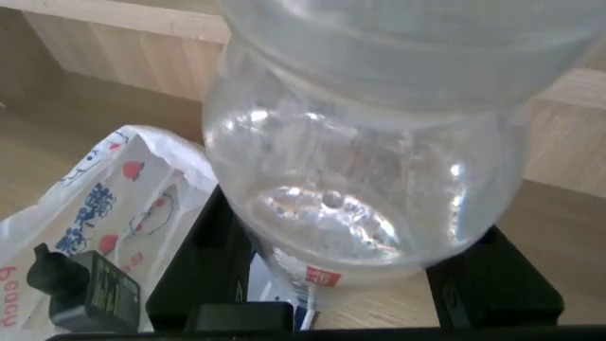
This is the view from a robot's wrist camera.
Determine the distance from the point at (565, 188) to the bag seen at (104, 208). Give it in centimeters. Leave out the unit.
65.1
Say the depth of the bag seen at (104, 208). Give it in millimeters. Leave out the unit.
416
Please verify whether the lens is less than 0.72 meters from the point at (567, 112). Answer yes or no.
yes
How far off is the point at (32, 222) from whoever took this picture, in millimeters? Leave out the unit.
358
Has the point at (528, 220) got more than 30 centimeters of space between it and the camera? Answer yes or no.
yes
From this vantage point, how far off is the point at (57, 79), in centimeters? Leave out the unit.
70.0
